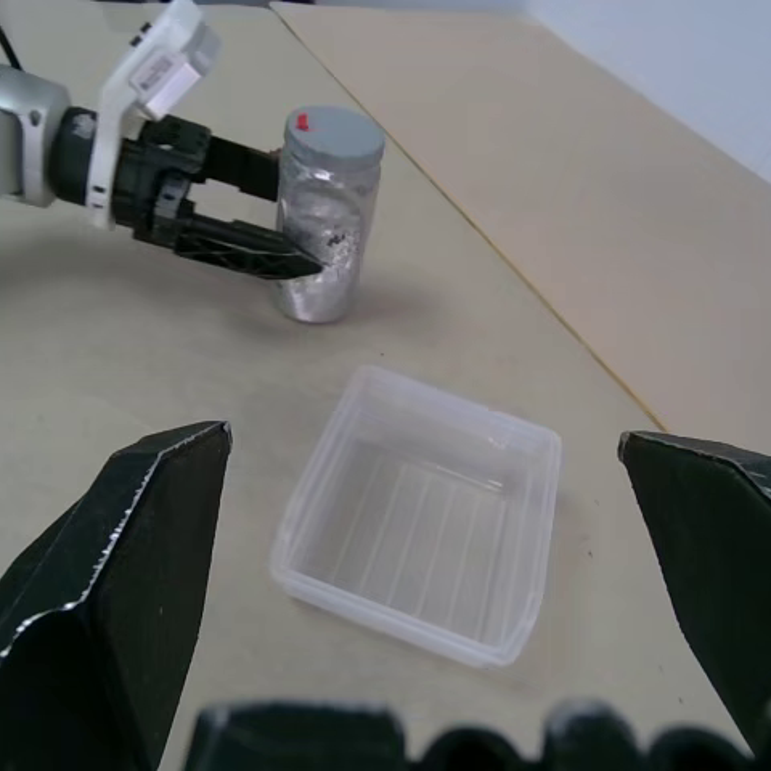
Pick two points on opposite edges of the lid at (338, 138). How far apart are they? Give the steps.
Real size ≈ 4.9 cm
Edges: (286, 138), (383, 138)
Apparent size = 383 − 286 = 97 px
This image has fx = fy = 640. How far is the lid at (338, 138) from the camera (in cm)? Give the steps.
Depth = focal length × real size / apparent size = 640 × 4.9 / 97 = 32.3 cm
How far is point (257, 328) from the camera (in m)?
0.36
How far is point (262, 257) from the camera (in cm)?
32.1
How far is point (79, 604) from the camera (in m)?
0.06
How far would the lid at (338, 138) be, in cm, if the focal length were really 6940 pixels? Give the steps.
Depth = focal length × real size / apparent size = 6940 × 4.9 / 97 = 350.6 cm
